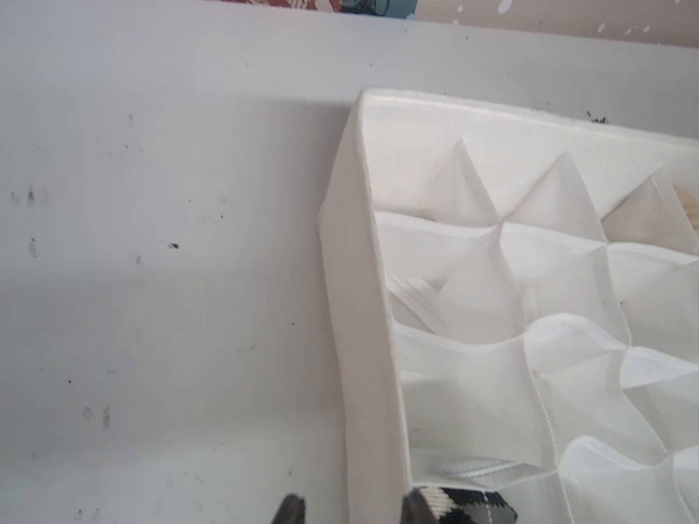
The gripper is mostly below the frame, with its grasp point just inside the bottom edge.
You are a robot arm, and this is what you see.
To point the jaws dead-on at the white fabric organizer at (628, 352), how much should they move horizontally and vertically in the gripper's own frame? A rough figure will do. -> It's 16 centimeters to the right and 6 centimeters down in the gripper's frame.
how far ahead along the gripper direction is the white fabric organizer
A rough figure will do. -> The white fabric organizer is 13 centimeters ahead.
